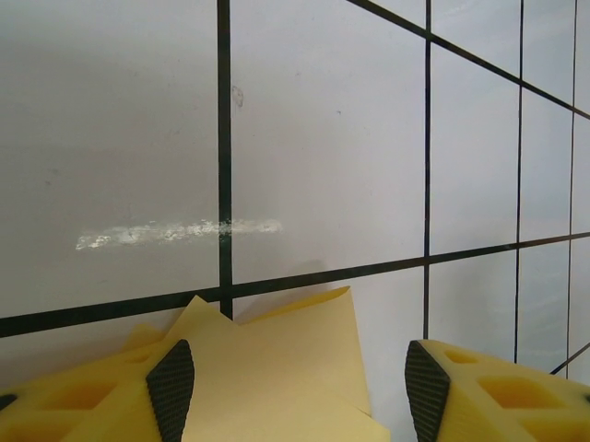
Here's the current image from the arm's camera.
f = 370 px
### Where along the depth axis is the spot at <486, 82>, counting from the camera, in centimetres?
19.4 cm

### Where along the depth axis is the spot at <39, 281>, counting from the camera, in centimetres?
7.7 cm

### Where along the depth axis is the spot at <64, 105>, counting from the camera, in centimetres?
7.9 cm

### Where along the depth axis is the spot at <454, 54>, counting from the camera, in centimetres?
17.4 cm

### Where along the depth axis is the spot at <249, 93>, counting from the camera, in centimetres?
10.6 cm

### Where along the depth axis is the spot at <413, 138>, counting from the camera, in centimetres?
15.6 cm

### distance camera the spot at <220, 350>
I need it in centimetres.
10.3 cm

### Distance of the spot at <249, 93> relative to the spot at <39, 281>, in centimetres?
7.2 cm

